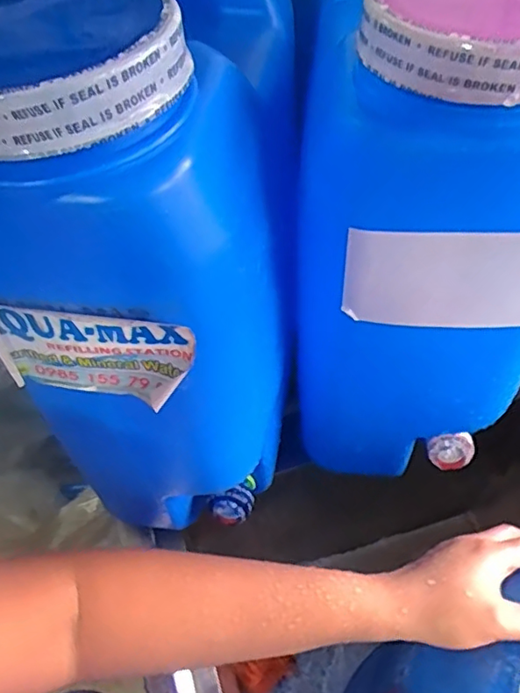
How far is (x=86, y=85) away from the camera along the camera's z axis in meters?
0.20

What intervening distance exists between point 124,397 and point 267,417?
0.12 metres

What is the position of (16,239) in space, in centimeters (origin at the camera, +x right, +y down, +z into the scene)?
(-11.6, -5.0, 26.0)

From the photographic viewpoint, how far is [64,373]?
1.053 feet

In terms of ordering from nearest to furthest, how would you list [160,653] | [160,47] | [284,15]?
[160,47] < [160,653] < [284,15]

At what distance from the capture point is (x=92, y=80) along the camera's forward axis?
0.20m

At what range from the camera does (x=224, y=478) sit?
431mm

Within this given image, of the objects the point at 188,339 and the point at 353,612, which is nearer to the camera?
the point at 188,339

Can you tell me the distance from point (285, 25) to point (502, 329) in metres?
0.27

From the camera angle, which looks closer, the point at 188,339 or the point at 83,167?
the point at 83,167

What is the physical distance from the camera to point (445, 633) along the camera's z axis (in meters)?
0.35

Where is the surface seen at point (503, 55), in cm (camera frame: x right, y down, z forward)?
(10.0, -12.0, 24.1)

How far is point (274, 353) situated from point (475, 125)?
0.625 feet

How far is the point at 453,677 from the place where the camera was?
351 mm

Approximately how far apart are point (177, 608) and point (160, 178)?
10.38 inches

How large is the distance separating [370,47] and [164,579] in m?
0.33

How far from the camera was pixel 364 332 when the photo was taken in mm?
389

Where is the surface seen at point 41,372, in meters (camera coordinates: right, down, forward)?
(-0.130, 0.015, 0.325)

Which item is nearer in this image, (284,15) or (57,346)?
(57,346)

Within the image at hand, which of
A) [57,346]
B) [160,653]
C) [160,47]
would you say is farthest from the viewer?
[160,653]

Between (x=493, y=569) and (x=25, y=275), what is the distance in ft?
1.11

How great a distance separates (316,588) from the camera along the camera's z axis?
0.36 meters

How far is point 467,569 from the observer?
1.202 feet
